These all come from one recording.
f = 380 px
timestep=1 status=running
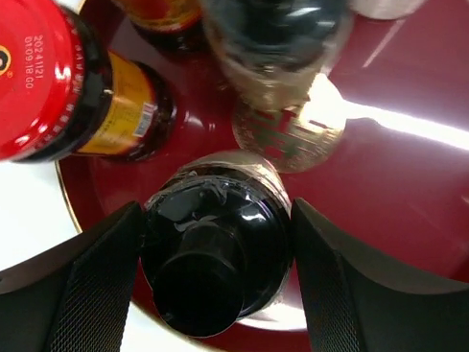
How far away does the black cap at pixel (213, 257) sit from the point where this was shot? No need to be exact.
0.10 m.
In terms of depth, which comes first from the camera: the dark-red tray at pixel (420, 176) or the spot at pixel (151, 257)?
The spot at pixel (151, 257).
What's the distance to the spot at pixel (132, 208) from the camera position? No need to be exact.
0.14 m.
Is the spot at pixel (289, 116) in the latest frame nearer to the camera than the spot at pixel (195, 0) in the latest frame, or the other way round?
The spot at pixel (195, 0) in the latest frame.
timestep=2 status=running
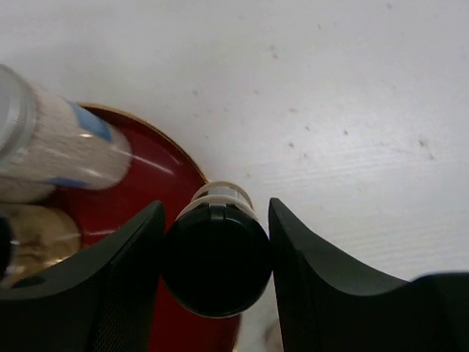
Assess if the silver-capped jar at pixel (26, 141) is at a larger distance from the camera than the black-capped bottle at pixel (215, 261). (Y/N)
Y.
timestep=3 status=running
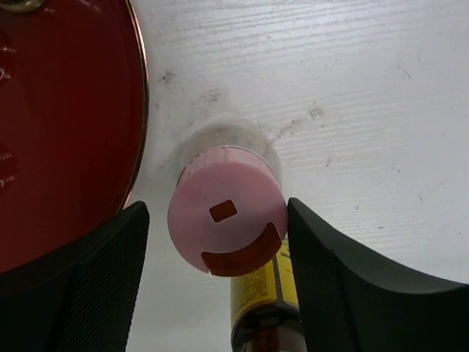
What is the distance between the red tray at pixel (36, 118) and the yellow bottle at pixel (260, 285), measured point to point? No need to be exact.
0.18 m.
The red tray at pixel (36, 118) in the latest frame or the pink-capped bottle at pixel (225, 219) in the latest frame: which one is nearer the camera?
The pink-capped bottle.
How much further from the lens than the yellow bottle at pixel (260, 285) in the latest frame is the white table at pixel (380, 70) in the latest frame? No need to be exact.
0.07 m.
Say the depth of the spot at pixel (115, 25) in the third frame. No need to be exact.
0.23 m.
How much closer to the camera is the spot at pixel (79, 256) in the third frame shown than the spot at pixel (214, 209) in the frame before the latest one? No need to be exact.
0.05 m.
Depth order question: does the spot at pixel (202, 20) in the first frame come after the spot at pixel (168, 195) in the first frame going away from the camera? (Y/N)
Y.
